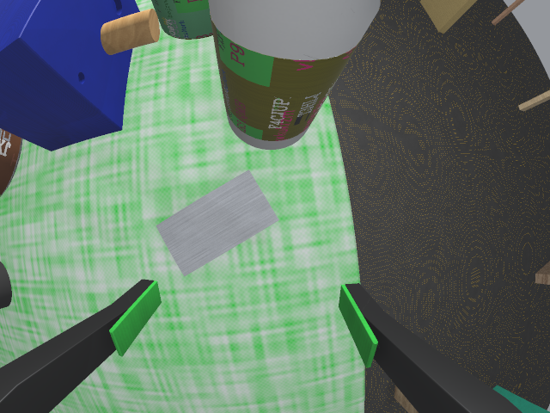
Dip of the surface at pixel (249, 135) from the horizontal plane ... 89 deg
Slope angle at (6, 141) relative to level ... 90 deg
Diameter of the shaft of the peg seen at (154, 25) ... 23 millimetres
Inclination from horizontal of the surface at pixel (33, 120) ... 90 deg
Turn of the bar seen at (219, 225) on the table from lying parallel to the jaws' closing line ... 31 deg
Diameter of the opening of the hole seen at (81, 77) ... 6 millimetres
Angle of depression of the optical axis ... 82 deg
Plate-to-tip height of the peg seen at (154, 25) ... 32 millimetres
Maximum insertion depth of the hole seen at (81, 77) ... 4 millimetres
